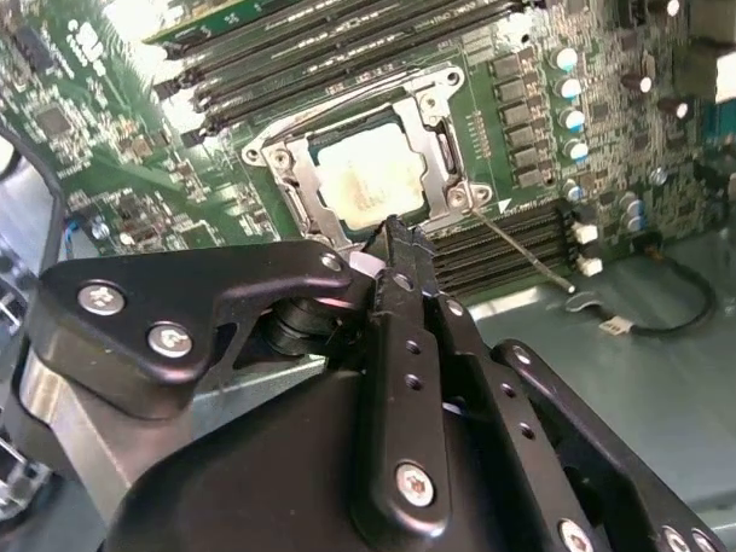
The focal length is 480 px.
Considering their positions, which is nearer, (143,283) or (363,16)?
(143,283)

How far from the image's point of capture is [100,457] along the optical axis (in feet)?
0.207

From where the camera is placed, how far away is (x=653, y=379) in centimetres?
19.6

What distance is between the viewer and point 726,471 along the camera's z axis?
15.8 cm

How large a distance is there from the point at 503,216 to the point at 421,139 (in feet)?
0.199

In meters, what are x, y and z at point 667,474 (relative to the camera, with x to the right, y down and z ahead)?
(0.104, 0.069, 0.165)

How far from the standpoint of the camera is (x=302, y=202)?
0.224 m

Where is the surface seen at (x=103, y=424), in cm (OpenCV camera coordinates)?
(-3.6, 2.0, 6.4)

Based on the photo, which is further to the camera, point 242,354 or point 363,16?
point 363,16

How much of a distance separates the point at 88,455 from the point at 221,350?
0.031 metres

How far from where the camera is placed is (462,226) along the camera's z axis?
9.45 inches

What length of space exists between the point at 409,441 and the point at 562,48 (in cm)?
18.6

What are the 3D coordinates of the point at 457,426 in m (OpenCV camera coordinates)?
(0.016, 0.028, 0.088)

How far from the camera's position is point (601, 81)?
204 millimetres

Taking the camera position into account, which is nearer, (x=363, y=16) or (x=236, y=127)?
(x=363, y=16)

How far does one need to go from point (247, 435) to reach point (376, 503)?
0.020 m

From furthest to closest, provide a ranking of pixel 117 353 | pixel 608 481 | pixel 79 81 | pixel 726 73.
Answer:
1. pixel 79 81
2. pixel 726 73
3. pixel 608 481
4. pixel 117 353

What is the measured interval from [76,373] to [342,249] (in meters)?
0.176

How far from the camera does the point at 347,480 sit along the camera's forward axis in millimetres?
66

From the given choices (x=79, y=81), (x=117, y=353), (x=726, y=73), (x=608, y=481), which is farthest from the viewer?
(x=79, y=81)

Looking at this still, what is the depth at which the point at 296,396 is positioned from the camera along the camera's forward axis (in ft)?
0.252

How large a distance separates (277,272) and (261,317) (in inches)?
0.59

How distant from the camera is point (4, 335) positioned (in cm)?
24.5
